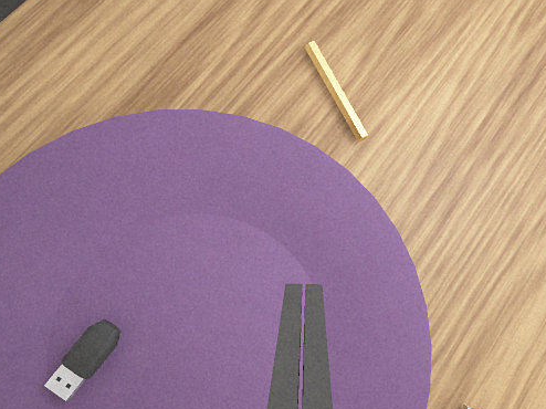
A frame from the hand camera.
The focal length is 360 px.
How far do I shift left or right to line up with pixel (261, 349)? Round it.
Left by 2 cm
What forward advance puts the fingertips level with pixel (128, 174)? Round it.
About 9 cm
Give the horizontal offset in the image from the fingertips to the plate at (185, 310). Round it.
Left by 6 cm
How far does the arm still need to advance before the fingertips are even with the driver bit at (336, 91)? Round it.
About 13 cm
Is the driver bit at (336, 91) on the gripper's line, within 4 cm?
No
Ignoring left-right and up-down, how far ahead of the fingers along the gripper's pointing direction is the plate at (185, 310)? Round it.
About 7 cm
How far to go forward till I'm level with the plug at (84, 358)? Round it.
About 5 cm
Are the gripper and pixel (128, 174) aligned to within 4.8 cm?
No
